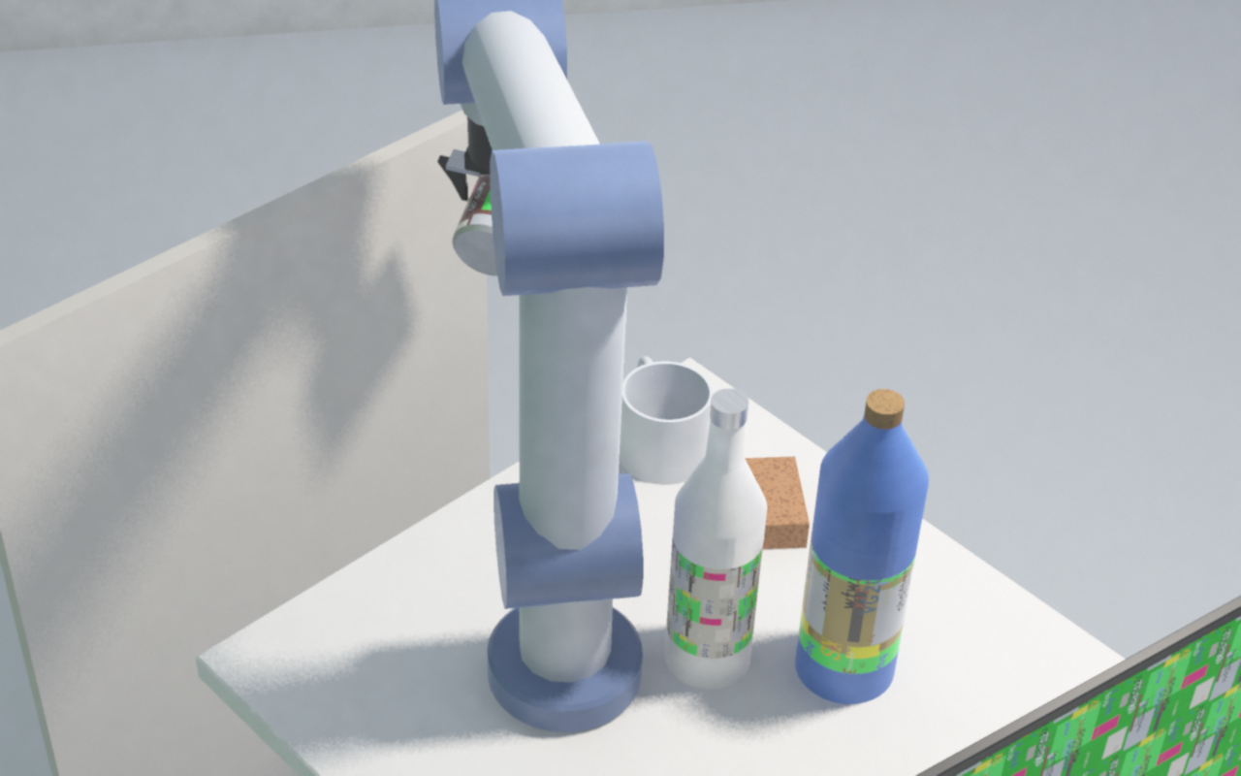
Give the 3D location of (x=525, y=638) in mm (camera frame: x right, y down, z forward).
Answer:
(-80, 211, 1737)

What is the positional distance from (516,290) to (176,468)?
841 millimetres

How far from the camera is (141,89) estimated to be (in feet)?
12.865

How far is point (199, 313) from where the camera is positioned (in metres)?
2.073

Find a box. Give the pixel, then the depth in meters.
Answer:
(781, 501), 1.918 meters

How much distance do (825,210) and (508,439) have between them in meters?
0.825

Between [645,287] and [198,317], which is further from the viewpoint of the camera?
[645,287]

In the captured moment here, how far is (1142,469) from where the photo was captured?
3.211 metres

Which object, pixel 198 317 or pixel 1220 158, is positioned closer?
pixel 198 317

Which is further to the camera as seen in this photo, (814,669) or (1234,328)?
(1234,328)

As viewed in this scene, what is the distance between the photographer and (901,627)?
1.749 metres

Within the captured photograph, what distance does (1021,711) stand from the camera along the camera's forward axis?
178.0cm

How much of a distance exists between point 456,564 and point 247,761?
30.10 inches

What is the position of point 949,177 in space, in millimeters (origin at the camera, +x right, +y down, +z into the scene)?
(604, -385, 3784)

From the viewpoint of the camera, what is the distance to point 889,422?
160.3 cm

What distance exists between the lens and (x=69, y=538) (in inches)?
82.90

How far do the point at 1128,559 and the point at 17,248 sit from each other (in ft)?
6.289

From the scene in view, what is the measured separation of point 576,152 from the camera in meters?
1.432
